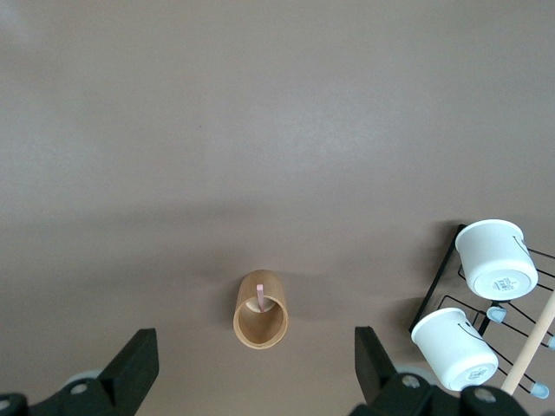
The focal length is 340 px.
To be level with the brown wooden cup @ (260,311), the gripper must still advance 0.412 meters.
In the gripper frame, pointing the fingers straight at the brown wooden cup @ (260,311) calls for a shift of 0.019 meters left and 0.170 meters down.
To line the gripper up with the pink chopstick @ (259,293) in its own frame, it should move 0.015 meters left and 0.097 meters down.
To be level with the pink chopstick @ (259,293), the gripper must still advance 0.309 meters.
